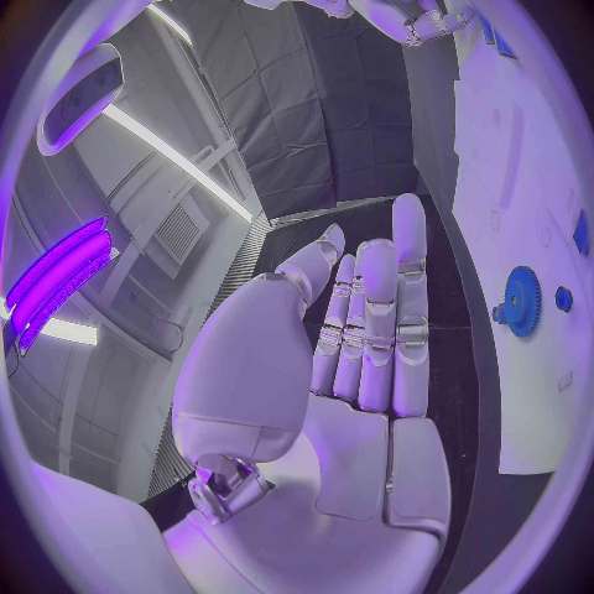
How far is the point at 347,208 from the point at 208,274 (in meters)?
1.568

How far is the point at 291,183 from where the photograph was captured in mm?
1269

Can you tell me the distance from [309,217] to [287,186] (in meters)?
0.306

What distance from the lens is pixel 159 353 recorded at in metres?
1.246

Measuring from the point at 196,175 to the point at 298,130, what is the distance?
3.136ft

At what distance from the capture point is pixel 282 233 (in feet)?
4.817

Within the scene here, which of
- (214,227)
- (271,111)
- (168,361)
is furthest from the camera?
(214,227)

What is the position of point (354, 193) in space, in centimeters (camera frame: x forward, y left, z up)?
(127.1, -46.3, 71.5)

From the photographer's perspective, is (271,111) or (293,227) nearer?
(271,111)

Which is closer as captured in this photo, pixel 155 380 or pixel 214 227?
pixel 155 380

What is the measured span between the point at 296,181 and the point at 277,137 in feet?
1.059

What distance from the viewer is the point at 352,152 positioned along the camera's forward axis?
1.039 m

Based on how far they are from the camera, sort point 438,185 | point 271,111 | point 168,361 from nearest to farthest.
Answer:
point 438,185 → point 271,111 → point 168,361

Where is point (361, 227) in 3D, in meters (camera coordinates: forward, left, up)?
(1.160, -0.464, 0.431)

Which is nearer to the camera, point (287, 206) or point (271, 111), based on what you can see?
point (271, 111)

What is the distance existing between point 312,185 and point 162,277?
1634 millimetres

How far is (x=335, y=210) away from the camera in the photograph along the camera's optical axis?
1.362 metres

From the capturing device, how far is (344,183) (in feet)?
4.024

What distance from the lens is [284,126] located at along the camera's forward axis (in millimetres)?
955

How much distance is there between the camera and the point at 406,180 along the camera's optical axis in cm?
107.4

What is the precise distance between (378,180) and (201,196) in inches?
74.65

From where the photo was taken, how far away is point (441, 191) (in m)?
0.306

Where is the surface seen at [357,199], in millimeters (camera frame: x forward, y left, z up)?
(1326, -501, 698)
